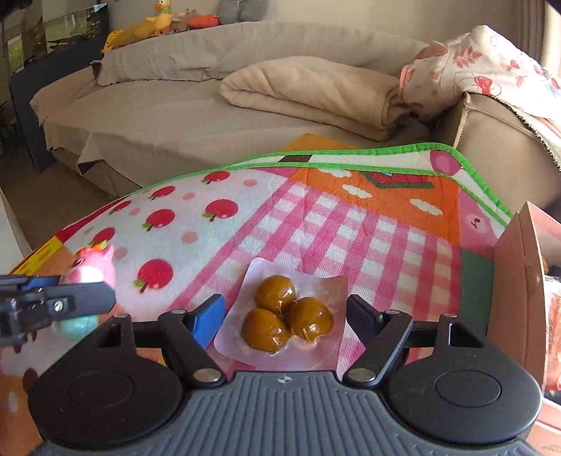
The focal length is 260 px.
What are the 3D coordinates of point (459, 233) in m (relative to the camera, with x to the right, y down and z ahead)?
(0.180, -0.003, 0.225)

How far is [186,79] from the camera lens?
1.100 meters

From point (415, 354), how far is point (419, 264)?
0.088 m

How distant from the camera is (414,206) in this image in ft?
0.827

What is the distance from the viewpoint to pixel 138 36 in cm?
110.8

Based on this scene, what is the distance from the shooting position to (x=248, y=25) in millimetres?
832

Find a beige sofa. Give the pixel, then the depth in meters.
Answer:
[182, 116], 0.628 meters

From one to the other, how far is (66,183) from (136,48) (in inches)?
37.11

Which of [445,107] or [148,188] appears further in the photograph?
[445,107]

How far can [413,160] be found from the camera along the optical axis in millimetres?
303

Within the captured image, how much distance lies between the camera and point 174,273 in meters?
0.181

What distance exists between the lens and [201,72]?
1045 mm

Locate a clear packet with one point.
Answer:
[286,310]

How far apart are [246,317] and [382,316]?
0.072m

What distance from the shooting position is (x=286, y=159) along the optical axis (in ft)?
1.022

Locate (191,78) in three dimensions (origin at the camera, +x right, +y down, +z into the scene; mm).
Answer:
(-471, -797, 1090)

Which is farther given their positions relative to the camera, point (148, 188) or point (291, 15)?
point (291, 15)

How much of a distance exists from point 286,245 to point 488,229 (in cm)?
23.3

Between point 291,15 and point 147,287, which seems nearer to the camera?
point 147,287
